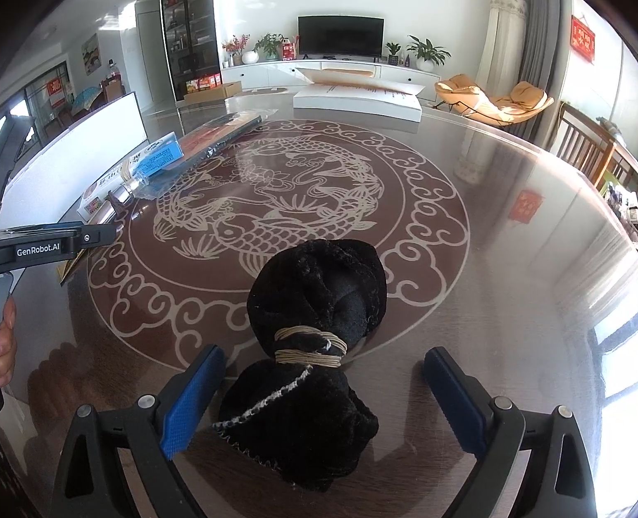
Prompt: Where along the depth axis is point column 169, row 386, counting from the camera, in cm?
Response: 7.3 centimeters

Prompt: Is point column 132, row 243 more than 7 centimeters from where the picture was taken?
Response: yep

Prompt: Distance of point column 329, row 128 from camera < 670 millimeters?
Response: yep

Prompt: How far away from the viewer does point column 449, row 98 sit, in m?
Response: 1.426 meters

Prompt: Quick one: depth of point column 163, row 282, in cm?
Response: 14.6 centimeters

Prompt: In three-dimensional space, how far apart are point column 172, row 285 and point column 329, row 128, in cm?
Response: 26.7 centimeters

